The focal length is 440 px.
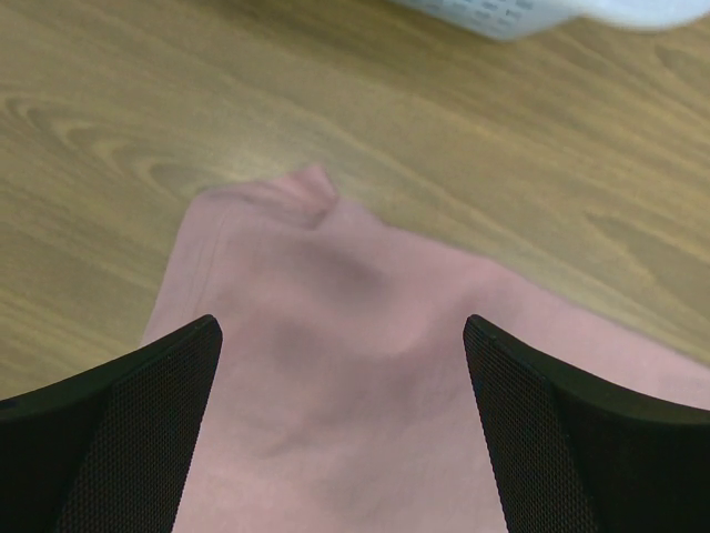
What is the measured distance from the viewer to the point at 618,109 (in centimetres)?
22.7

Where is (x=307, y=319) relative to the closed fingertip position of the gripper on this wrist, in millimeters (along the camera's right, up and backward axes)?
(-20, -6, -79)

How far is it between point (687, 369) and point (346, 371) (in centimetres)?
18.8

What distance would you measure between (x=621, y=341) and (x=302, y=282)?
6.93 inches

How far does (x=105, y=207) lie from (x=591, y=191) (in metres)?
0.254

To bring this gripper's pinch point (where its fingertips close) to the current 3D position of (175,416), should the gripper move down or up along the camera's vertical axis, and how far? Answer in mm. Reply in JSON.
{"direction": "down", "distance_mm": 20}

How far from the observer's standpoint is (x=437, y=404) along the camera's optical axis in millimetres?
233

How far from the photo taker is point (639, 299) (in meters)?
0.234

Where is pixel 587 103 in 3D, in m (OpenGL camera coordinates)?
(0.121, 0.088, -0.227)

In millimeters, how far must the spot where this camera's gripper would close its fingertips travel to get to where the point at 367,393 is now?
95

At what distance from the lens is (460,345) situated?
232 millimetres

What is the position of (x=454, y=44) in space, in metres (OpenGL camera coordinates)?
(0.050, 0.117, -0.223)

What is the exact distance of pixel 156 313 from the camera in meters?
0.226

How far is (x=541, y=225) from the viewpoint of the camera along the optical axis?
0.230 meters

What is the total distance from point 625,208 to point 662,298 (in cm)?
5.4

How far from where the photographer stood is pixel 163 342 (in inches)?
4.60

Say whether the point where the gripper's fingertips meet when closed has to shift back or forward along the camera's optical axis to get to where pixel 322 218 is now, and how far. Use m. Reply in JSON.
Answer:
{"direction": "forward", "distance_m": 0.076}

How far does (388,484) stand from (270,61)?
0.760 ft

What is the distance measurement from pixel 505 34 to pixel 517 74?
2.2cm

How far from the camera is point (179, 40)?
0.218 metres

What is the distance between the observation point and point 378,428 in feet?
0.765

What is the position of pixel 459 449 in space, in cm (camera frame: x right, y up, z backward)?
(5.5, -9.6, -23.5)
